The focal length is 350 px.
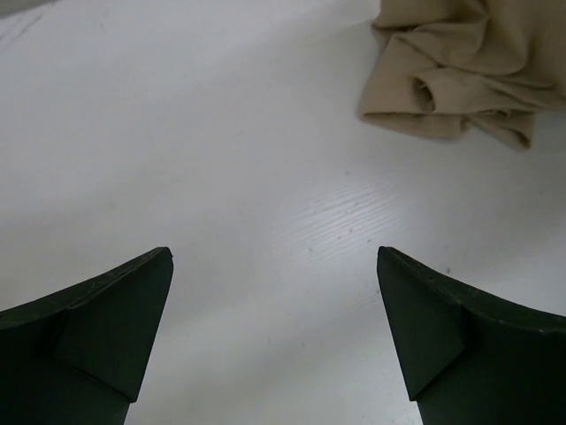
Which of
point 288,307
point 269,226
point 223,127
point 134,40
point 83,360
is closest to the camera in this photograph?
point 83,360

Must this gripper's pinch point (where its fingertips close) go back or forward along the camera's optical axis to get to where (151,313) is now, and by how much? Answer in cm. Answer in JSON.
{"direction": "back", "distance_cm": 1.9}

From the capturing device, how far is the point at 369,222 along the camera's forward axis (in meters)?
0.34

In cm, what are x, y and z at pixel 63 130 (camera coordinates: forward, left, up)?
(38.1, 24.7, 9.6)

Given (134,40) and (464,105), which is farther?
(134,40)

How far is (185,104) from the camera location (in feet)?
1.27

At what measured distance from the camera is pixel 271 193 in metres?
0.35

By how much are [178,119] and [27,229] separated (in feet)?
0.62

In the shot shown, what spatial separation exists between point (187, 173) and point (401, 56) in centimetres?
26.5

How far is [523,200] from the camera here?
34.5cm

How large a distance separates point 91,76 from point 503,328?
468mm

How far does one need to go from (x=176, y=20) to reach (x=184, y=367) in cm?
39.4

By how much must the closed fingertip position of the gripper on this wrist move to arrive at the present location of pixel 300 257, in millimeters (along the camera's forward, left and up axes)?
(185, -20, -22)

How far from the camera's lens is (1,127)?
38.4 centimetres

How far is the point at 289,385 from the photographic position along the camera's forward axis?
0.994 ft

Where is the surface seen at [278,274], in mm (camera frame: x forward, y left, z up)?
(330, 7, -54)

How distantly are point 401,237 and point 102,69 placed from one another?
1.271 ft

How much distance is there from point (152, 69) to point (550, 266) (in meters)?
0.47

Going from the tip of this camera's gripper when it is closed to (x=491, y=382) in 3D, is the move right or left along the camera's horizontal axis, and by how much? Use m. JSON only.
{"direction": "right", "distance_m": 0.047}

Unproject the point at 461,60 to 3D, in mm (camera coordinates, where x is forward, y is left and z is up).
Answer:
(366, -188, 167)

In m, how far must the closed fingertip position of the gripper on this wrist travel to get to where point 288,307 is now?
0.18

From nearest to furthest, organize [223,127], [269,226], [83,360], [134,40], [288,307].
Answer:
1. [83,360]
2. [288,307]
3. [269,226]
4. [223,127]
5. [134,40]

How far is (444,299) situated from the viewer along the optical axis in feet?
0.29

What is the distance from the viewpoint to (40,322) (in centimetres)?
7.3

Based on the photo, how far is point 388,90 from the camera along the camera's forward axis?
36.8 cm

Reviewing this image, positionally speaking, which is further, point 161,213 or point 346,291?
point 161,213
